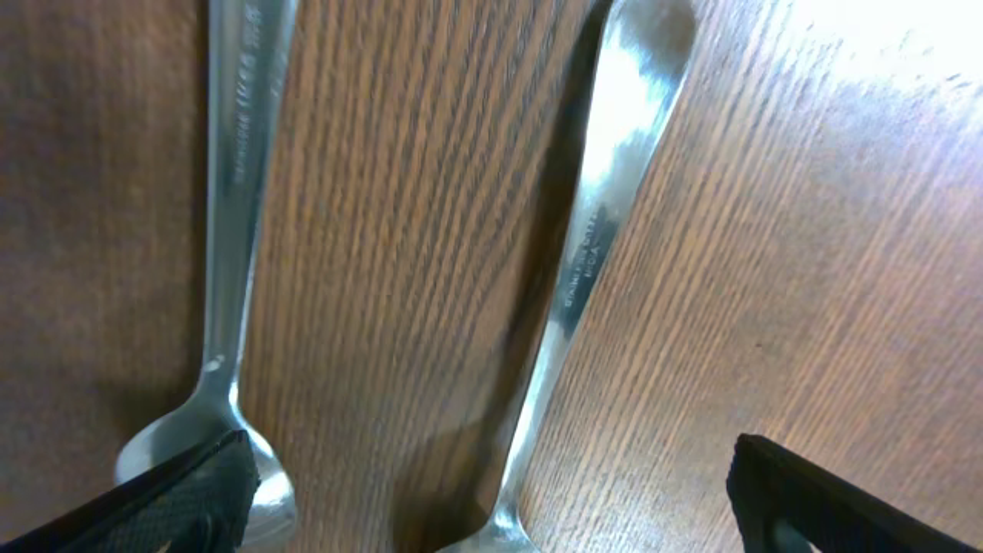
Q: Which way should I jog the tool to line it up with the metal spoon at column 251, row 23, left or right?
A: Left
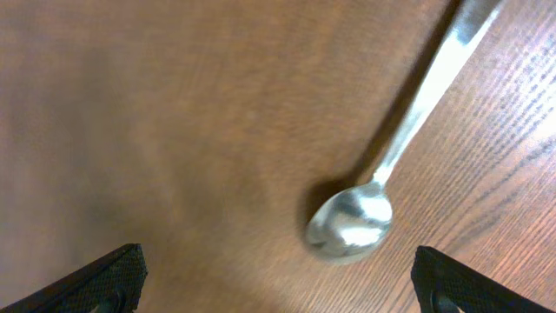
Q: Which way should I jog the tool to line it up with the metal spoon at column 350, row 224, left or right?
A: Right
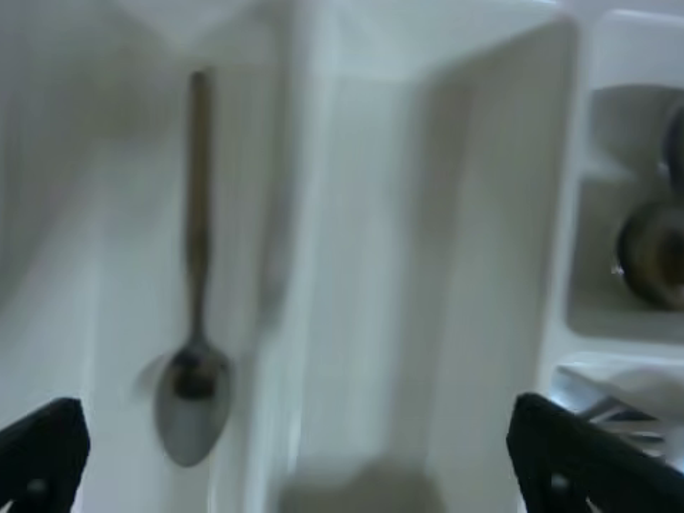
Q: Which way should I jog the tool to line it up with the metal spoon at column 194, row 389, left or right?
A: Left
